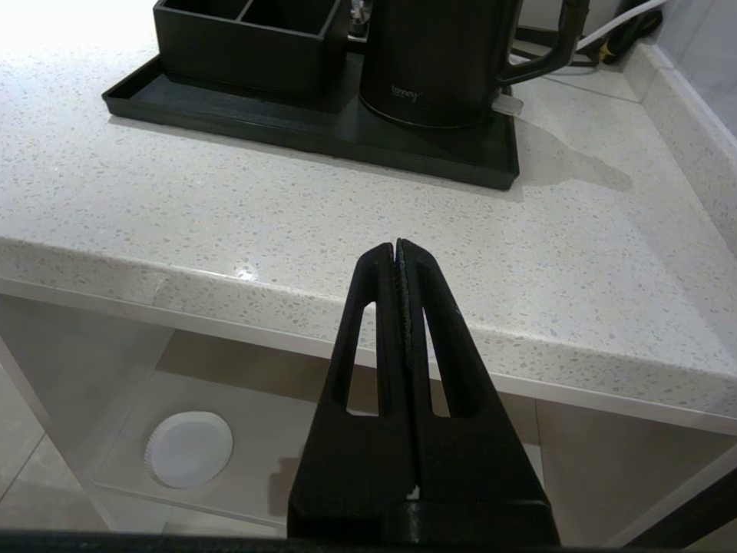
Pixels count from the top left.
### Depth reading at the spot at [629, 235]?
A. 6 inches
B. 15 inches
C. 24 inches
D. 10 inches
B

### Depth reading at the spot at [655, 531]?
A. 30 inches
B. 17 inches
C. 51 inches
B

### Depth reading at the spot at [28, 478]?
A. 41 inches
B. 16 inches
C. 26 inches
A

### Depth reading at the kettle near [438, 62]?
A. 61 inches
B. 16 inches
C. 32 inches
B

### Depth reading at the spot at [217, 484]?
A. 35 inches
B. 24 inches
B

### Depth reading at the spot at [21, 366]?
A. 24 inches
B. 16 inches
B

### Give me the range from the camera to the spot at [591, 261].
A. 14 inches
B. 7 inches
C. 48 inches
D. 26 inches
A

